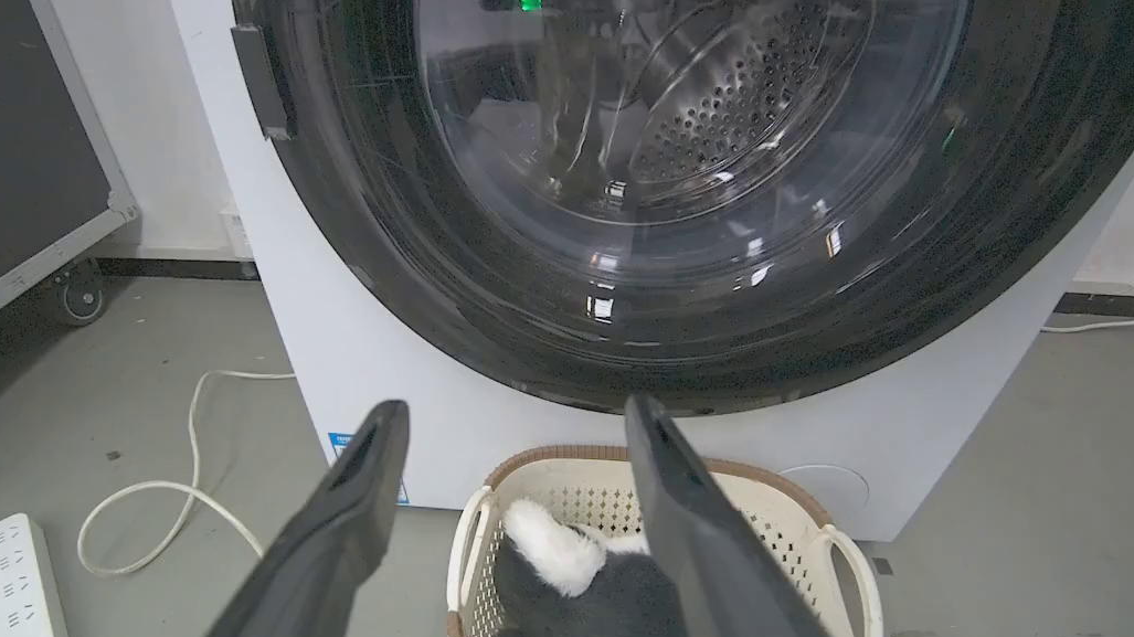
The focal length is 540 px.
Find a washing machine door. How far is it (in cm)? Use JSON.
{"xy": [690, 220], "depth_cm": 40.5}
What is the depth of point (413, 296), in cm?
39.3
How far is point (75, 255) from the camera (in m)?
0.936
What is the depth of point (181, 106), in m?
0.930
